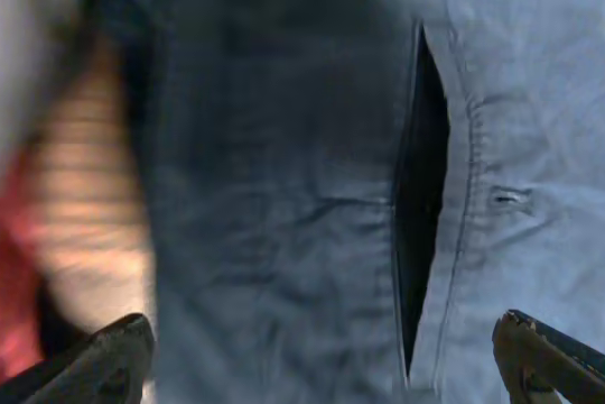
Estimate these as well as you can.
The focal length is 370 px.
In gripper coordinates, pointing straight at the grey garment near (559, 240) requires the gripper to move down.
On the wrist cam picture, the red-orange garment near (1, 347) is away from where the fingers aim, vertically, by 23 mm down.
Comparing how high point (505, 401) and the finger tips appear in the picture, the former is lower.
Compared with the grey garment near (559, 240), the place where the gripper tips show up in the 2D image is lower.
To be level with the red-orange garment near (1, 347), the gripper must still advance 15 mm.
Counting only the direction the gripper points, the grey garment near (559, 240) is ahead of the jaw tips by 95 mm.
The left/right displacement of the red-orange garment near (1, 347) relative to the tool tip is 106 mm left.
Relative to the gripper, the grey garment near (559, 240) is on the right.
